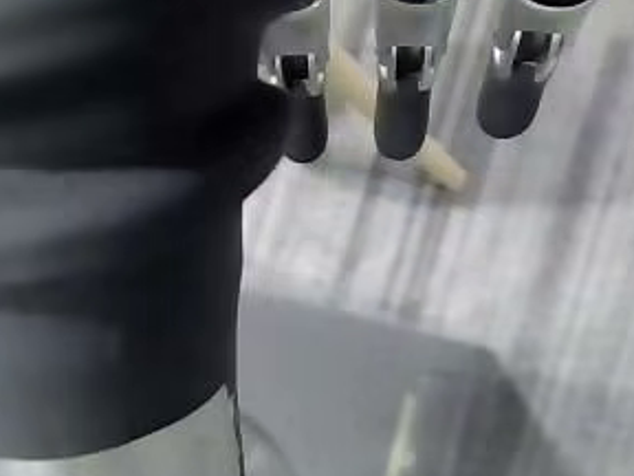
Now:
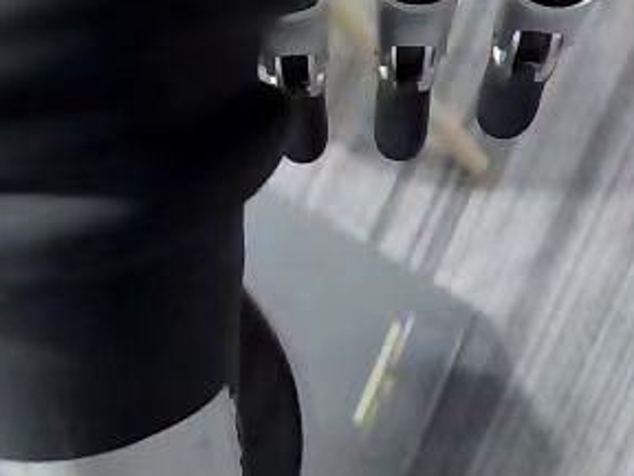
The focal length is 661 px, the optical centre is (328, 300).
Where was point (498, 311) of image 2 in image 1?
[501, 344]
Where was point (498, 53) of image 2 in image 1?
on the gripper
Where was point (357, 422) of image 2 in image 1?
out of view
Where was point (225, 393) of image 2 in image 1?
on the gripper
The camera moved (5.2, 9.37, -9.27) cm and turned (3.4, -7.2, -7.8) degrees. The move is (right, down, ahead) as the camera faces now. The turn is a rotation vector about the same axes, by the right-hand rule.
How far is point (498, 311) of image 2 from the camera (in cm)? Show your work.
In image 1: (501, 344)
Lens distortion: small
Without the rotation = (501, 344) rotated by (-3.4, 7.2, 7.8) degrees = (584, 416)
Disparity in y = 416 - 311 = 105 px
Pixels from centre = 416 - 300 = 116 px
Depth = (focal length * move down - pixels from centre * move ahead) / disparity = (661 * 9.37 - 116 * (-9.27)) / 105 = (6193.57 - (-1075.32)) / 105 = 7268.89 / 105 = 69.2 cm
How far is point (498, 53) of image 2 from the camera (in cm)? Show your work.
In image 1: it moves with the camera, so can't triangulate
Estimated depth: about 15.9 cm
